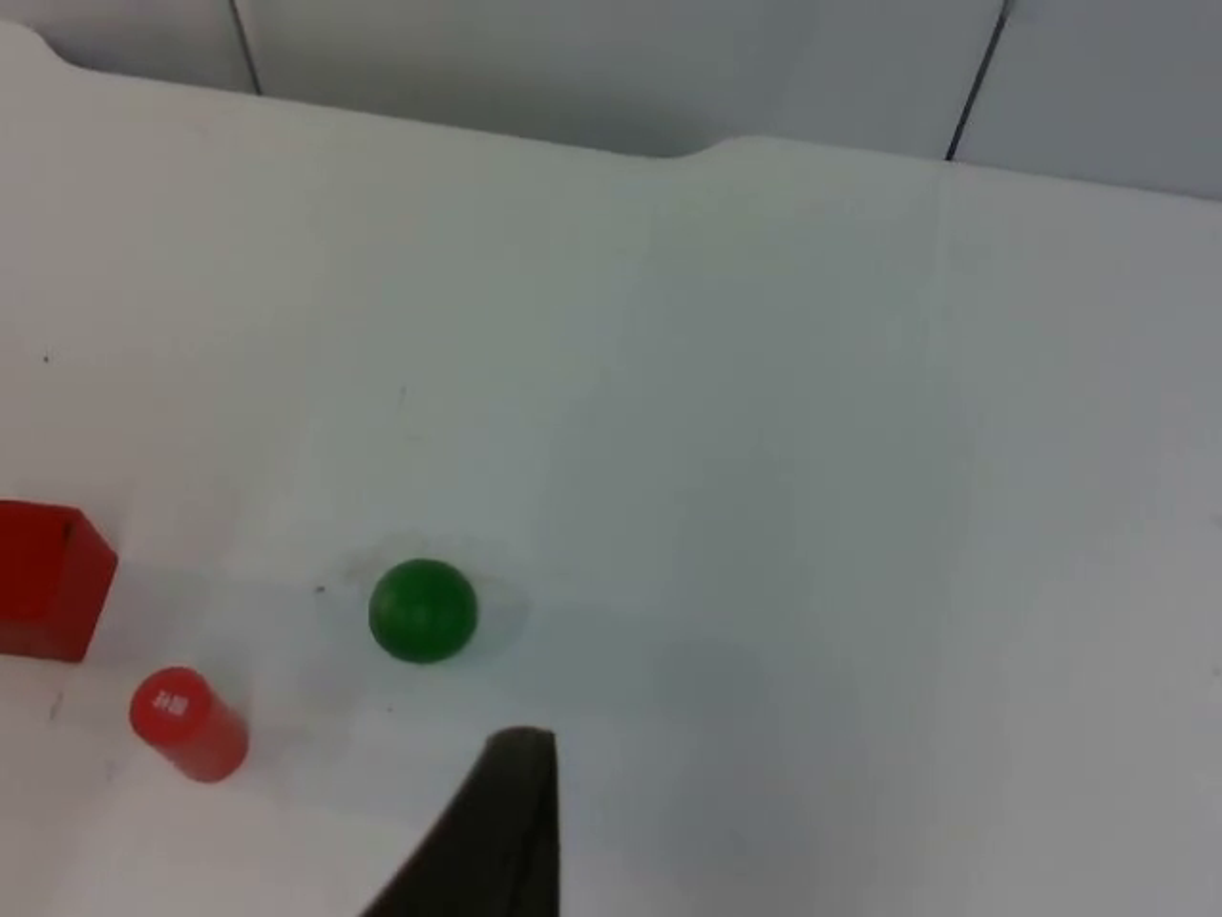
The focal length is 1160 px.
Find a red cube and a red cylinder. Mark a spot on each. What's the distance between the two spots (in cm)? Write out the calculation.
Red cube: pixel (58, 564), depth ≈ 46.1 cm
Red cylinder: pixel (176, 715), depth ≈ 42.2 cm
Offset in the image plane ≈ 8.0 cm
Depth offset = 46.1 − 42.2 = 3.9 cm
Total distance = √(offset in the image plane² + depth offset²) = √(8.0² + 3.9²) = 8.9 cm
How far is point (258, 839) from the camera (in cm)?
46.1
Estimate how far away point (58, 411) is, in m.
0.555
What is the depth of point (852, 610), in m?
0.519
